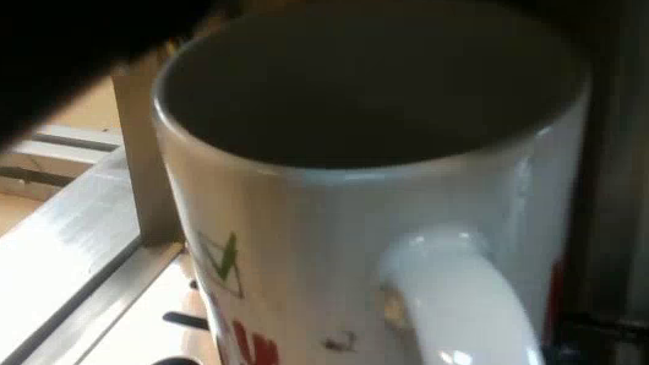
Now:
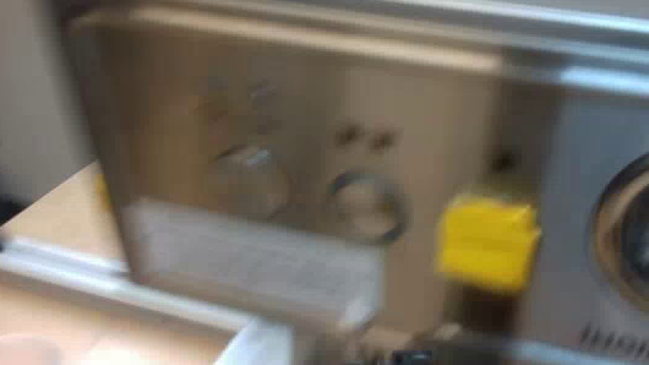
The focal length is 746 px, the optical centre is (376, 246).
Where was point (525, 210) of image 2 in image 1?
out of view
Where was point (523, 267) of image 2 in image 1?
out of view
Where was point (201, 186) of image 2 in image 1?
out of view
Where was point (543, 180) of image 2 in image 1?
out of view
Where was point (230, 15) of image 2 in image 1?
out of view
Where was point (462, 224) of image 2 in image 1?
out of view
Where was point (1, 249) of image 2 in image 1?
out of view
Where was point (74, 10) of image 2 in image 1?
out of view
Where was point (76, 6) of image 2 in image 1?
out of view
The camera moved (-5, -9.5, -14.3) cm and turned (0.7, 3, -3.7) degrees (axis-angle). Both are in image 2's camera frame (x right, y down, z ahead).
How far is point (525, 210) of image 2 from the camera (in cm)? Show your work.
In image 1: out of view, so can't triangulate
Depth: about 16.6 cm
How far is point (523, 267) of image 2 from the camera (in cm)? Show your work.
In image 1: out of view, so can't triangulate
Depth: about 17.3 cm
